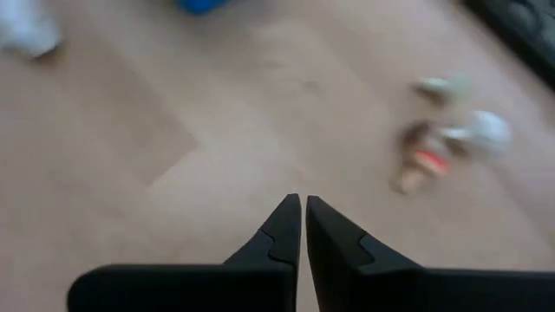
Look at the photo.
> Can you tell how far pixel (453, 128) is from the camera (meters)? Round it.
0.23 m
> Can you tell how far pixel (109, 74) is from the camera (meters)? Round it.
0.20 m
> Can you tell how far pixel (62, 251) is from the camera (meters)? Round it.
0.17 m
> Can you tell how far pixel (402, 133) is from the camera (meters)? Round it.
0.24 m
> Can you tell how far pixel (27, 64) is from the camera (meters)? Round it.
0.20 m
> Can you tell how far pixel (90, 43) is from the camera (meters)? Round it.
0.21 m
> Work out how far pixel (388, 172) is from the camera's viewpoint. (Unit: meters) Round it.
0.22 m
